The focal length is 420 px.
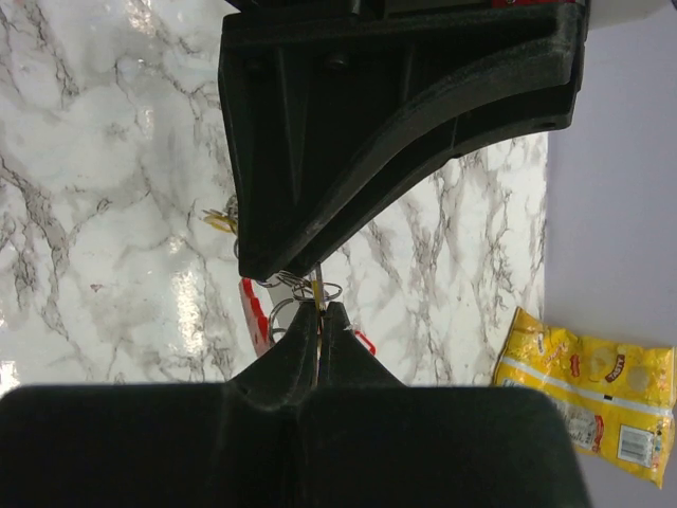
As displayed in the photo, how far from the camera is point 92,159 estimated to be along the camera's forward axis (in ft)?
1.09

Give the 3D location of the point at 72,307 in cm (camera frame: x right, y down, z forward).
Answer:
(-22.2, 4.2, 34.0)

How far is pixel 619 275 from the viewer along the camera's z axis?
55.7 centimetres

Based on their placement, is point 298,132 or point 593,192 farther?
point 593,192

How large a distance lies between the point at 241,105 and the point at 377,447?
0.420ft

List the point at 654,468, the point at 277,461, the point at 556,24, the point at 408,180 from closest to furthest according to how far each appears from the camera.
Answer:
the point at 277,461 → the point at 556,24 → the point at 408,180 → the point at 654,468

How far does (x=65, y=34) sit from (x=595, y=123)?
0.61 meters

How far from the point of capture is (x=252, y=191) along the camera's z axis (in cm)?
14.6

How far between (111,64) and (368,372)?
359 millimetres

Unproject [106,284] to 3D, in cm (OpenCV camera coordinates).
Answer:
(-19.9, 2.4, 35.0)

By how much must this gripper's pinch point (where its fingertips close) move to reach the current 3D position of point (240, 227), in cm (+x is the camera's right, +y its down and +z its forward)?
(-3.0, -3.0, 0.0)

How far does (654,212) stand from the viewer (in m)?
0.51

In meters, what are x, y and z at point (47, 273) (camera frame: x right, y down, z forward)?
(-0.235, 0.014, 0.328)

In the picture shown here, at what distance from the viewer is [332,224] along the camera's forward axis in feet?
0.53

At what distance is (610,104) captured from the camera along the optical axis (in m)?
0.54

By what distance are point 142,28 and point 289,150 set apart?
29.7 centimetres

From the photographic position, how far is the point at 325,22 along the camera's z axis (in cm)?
11.1

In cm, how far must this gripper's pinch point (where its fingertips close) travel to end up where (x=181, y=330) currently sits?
28.1

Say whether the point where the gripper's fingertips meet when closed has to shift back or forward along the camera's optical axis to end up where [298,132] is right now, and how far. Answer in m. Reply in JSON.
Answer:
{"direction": "back", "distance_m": 0.018}

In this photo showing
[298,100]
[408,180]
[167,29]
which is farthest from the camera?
[167,29]

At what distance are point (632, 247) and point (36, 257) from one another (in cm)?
65.7

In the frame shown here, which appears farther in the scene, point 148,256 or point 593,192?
point 593,192

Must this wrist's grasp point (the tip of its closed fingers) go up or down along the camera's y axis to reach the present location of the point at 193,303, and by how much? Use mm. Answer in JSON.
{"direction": "down", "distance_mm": 24}

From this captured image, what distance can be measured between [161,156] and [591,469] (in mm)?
727

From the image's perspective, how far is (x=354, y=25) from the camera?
0.11 meters

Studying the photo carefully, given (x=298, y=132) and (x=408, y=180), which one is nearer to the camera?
(x=298, y=132)

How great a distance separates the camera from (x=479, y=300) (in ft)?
1.90
